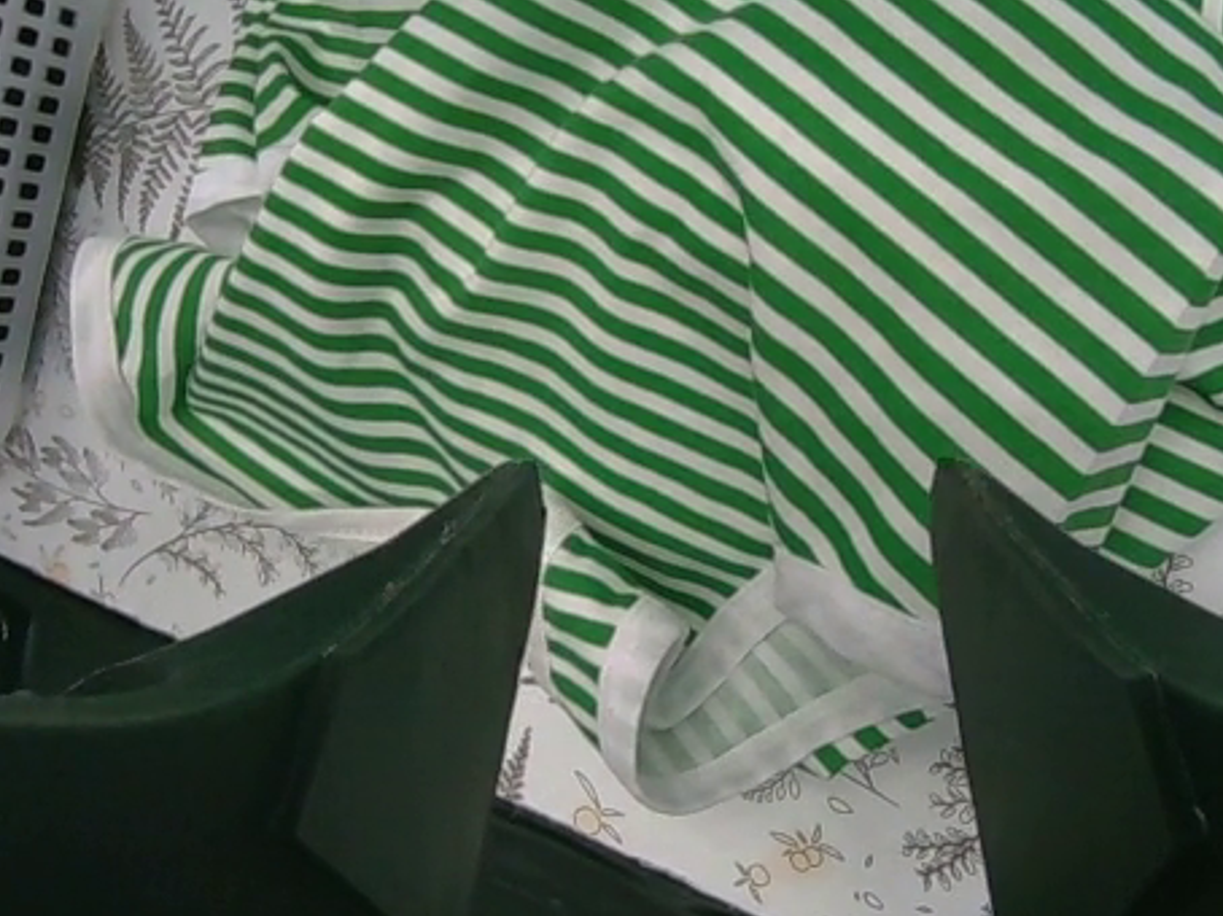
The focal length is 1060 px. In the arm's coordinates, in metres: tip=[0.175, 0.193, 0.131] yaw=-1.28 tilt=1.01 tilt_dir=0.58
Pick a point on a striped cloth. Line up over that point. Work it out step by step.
Striped cloth: pixel (728, 184)
Where the gripper would land: (849, 474)
Error right in the image ≈ -0.025 m
Error up in the image ≈ 0.056 m
Image right, in the arm's axes = (cos(yaw), sin(yaw)) = (cos(-1.28), sin(-1.28)) = (0.287, -0.958)
Image up, in the arm's axes = (-sin(yaw), cos(yaw)) = (0.958, 0.287)
Move = error right × image right + error up × image up = -0.025 × (0.287, -0.958) + 0.056 × (0.958, 0.287) = (0.046, 0.040) m
New position = tip + move = (0.175, 0.193) + (0.046, 0.040) = (0.221, 0.233) m
Distance to move = √(0.046² + 0.040²) = 0.061 m
Lined up already (within 0.02 m)? 0.061 ≥ 0.02, so no
